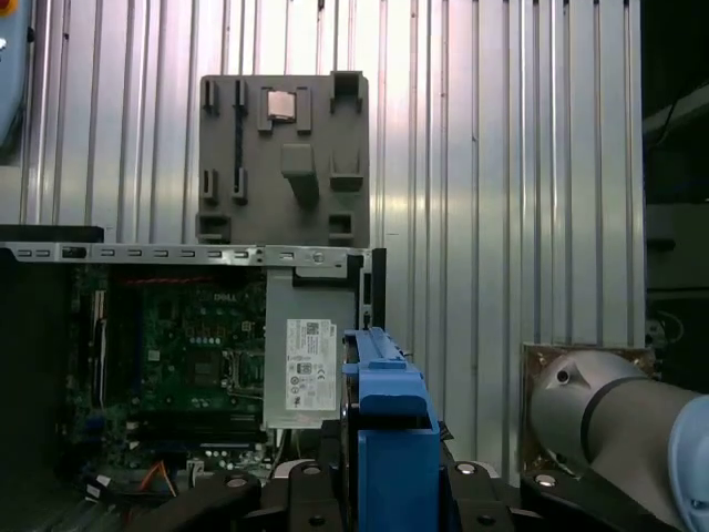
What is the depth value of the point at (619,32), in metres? 0.567 m
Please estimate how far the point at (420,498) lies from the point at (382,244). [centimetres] 44.0 cm
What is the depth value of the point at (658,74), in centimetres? 127.9 cm
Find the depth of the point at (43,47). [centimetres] 54.1 cm
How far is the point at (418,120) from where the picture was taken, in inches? 21.7 in
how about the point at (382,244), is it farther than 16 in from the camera yes
